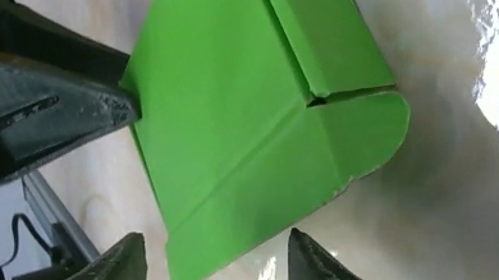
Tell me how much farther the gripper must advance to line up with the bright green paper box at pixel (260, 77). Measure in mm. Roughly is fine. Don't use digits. twenty-nine millimetres
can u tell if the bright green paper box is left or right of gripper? right
